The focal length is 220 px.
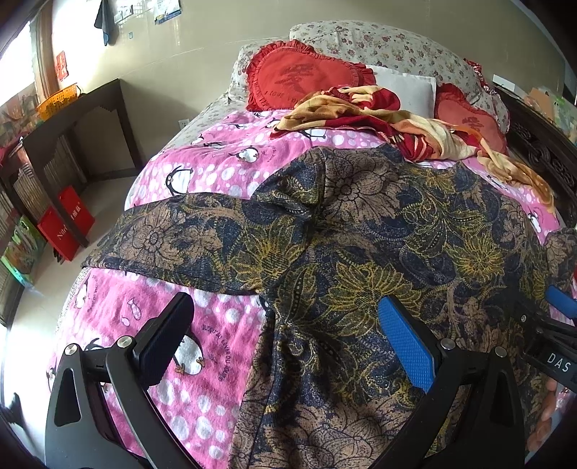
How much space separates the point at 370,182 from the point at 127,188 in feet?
5.634

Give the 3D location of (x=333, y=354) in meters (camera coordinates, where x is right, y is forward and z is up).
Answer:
(0.042, 0.172, -0.103)

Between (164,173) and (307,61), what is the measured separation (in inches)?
24.35

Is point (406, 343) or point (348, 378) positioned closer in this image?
point (406, 343)

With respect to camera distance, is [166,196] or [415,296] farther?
[166,196]

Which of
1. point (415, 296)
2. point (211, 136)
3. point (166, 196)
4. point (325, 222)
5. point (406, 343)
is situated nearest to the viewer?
point (406, 343)

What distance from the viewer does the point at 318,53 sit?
0.633m

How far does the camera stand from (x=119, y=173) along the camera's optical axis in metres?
1.446

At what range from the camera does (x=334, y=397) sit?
144mm

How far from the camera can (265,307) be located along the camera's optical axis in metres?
0.206

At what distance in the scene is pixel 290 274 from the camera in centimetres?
20.7

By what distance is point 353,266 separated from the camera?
0.213 m

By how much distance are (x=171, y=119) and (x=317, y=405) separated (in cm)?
160.4

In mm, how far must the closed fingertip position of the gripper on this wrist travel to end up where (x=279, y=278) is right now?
73

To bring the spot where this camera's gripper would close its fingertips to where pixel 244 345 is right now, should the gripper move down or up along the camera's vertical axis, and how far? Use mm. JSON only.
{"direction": "down", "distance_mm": 65}

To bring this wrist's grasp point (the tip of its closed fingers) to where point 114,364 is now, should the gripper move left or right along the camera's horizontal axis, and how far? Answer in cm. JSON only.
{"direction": "left", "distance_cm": 5.7}

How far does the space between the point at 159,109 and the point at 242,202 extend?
1443mm

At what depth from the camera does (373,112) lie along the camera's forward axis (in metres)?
0.329

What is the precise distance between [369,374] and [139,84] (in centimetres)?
172.6

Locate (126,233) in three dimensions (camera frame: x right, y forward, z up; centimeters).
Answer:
(-22.4, 25.6, 0.3)

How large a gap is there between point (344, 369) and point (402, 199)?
20.6cm

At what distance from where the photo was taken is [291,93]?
596 mm

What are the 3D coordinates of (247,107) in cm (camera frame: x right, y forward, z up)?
(-13.2, 67.1, 44.7)

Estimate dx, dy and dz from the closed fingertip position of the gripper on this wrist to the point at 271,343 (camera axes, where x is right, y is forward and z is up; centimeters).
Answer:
(-1.2, 4.8, -5.8)

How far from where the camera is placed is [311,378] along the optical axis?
0.504 ft

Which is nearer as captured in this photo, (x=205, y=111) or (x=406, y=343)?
(x=406, y=343)

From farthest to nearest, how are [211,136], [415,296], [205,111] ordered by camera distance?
[205,111] > [211,136] > [415,296]
